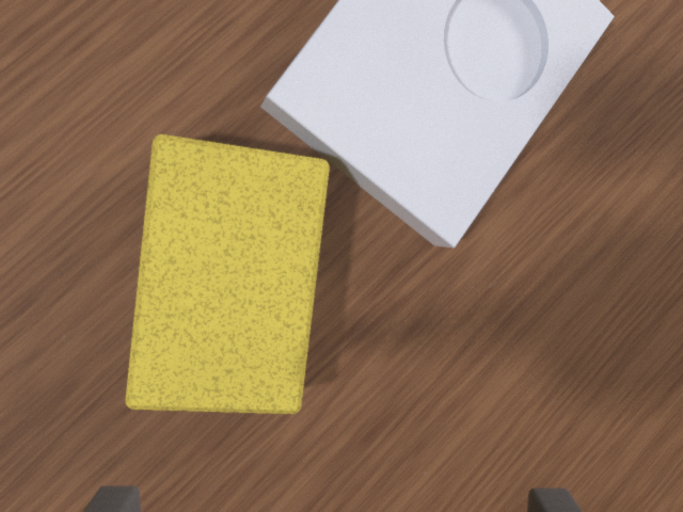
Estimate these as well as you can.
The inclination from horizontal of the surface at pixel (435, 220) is 0 degrees.
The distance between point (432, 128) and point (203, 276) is 4.0 inches.
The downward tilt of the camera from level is 75 degrees.
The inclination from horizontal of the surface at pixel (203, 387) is 0 degrees.
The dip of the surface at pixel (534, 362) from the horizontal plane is 0 degrees.
